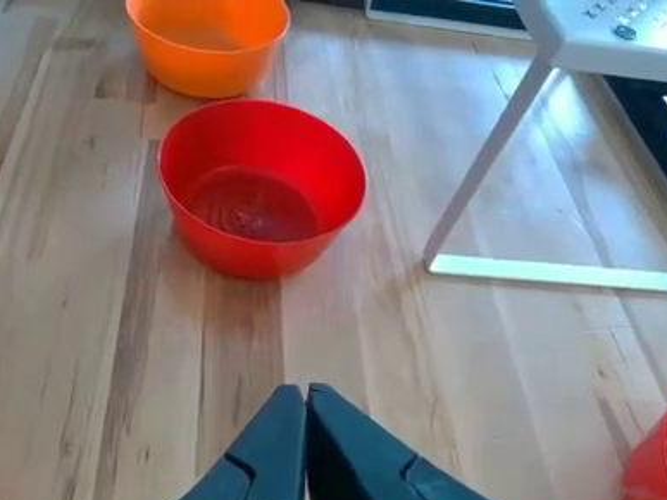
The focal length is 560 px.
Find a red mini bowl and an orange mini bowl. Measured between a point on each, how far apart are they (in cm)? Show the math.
Red mini bowl: at (262, 169), depth ≈ 37.3 cm
Orange mini bowl: at (204, 57), depth ≈ 37.6 cm
Offset in the image plane ≈ 8.6 cm
Depth offset = 37.6 - 37.3 = 0.3 cm
Total distance = sqrt(offset in the image plane^2 + depth offset^2) = sqrt(8.6^2 + 0.3^2) = 8.6 cm
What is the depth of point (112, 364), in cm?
28.3
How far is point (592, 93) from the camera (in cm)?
49.8
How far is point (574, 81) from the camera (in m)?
0.506
